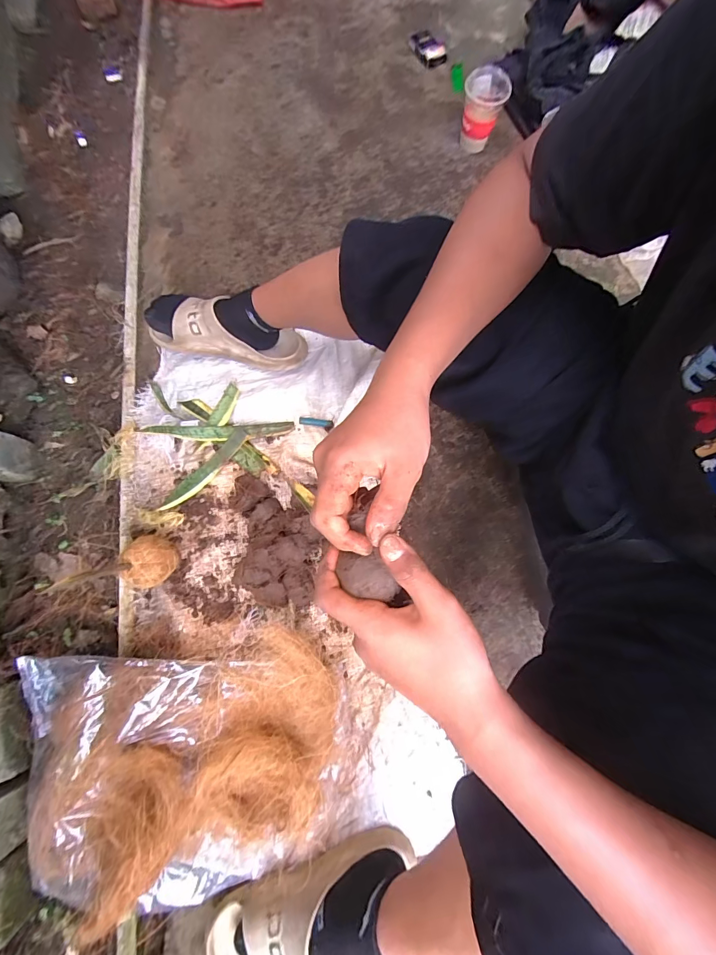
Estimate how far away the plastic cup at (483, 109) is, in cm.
80.1
